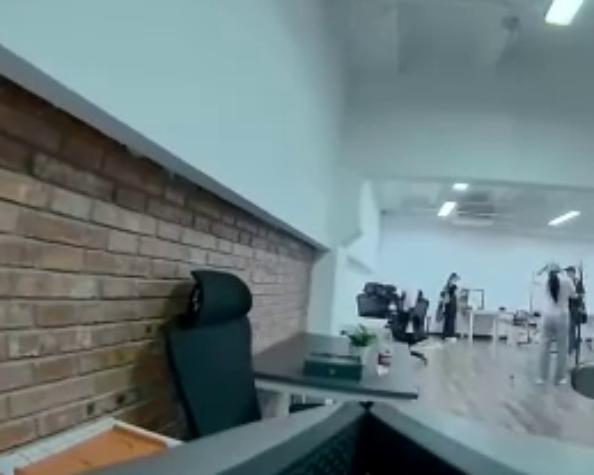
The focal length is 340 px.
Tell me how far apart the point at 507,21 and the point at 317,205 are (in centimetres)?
178.7

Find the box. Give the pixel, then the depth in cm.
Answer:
(102, 450), 53.7 cm

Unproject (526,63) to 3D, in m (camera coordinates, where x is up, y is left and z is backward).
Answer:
(1.685, -2.113, -2.610)

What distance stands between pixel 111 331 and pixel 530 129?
3.262 meters

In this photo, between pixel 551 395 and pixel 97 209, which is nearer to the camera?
pixel 97 209

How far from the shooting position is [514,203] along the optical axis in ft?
14.649

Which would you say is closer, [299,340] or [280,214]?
[280,214]

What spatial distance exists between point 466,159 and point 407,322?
3.021 meters

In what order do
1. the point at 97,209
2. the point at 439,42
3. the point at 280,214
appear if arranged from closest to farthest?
the point at 97,209 < the point at 280,214 < the point at 439,42

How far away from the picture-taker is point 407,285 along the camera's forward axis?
17.237 ft

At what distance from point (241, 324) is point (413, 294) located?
4.429 metres

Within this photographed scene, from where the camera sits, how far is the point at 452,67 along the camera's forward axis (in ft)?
9.208

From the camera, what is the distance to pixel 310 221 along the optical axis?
218.9 cm

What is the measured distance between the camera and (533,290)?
15.203ft

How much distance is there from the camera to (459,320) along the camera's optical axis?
518.5cm

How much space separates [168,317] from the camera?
1085 millimetres

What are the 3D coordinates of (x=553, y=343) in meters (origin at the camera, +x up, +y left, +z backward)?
(-1.413, -3.272, -3.620)

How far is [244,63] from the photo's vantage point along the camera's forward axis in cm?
114.2
